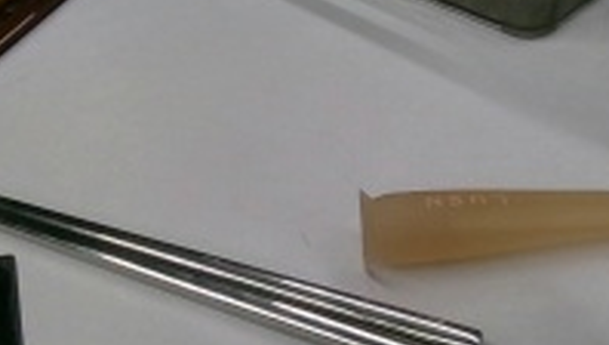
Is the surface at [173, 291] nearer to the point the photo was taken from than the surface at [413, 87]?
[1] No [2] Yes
[2] Yes
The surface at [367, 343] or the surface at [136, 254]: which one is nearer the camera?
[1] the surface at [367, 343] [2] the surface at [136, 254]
[1] the surface at [367, 343]
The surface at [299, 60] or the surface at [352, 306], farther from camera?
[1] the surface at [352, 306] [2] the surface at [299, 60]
[2] the surface at [299, 60]
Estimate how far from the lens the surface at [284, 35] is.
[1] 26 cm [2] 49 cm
[1] 26 cm
